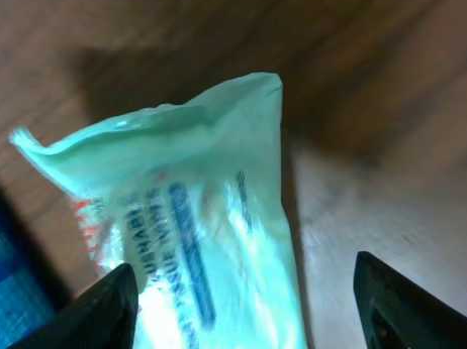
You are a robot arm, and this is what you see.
### The gripper needs to line up with the green wipes pack seen at [166, 171]; what side-to-side move does that take?
(A) right by 0.9 inches (B) left by 0.9 inches
(B)

### Project the fingertip-to-green wipes pack seen at [166, 171] vector onto the approach axis: how long is it?
(A) 0.9 inches (B) 2.5 inches (C) 1.5 inches
(A)

### In the end effector's frame, what's the up/down move from the current aim to the green wipes pack seen at [166, 171]?
(A) down by 1.0 inches (B) up by 1.0 inches
(B)

